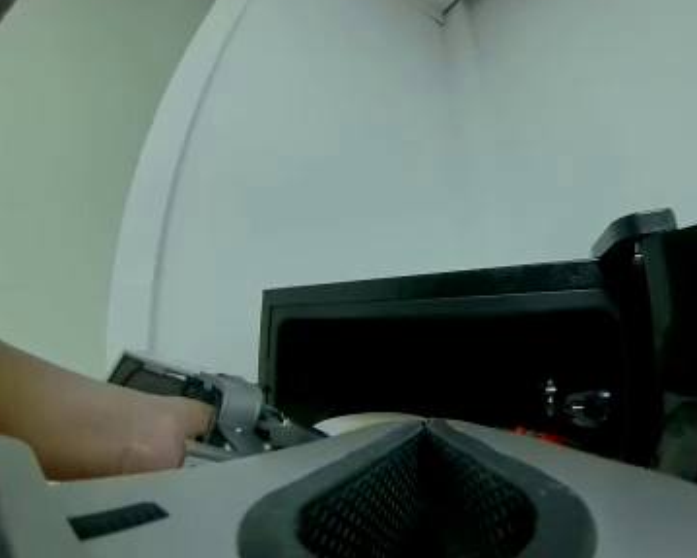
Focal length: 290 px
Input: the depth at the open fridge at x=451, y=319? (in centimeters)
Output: 21.8
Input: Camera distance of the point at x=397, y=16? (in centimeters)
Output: 109.6
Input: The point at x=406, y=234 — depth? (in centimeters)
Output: 93.3
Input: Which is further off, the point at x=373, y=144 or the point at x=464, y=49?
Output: point at x=464, y=49
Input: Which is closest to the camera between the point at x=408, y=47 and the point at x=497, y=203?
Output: point at x=497, y=203
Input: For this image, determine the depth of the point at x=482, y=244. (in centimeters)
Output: 96.6
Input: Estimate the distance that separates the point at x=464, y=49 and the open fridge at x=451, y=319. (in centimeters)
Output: 148.8
